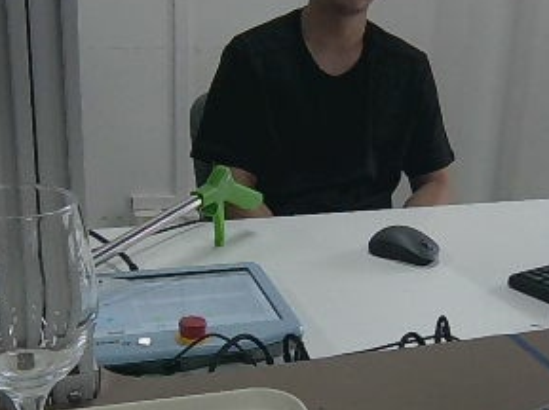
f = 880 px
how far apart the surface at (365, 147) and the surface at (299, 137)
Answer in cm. about 13.5 cm
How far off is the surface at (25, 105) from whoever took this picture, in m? about 0.567 m
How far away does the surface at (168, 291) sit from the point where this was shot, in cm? about 105.3 cm
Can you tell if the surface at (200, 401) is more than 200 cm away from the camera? nope
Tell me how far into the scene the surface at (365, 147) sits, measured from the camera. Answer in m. about 1.758 m
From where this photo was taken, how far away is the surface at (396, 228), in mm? about 1295 mm
